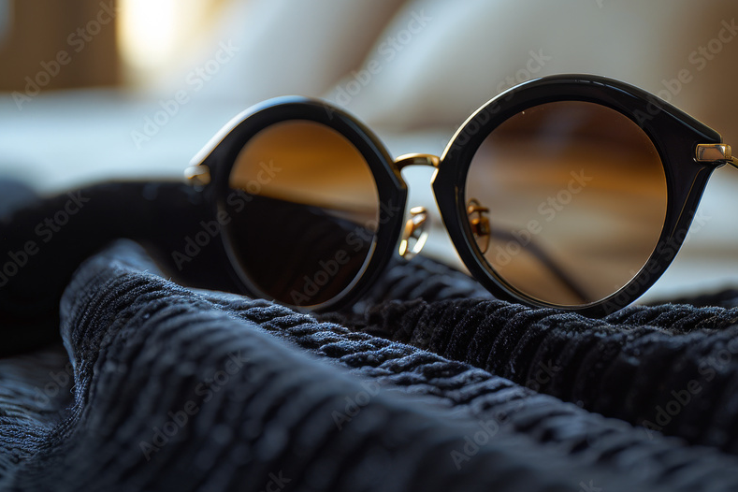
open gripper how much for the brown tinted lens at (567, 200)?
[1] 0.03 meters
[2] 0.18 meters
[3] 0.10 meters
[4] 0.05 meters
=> 4
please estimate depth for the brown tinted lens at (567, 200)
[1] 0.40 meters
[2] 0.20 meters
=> 2
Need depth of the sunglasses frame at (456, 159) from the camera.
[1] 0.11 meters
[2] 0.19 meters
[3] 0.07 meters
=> 2
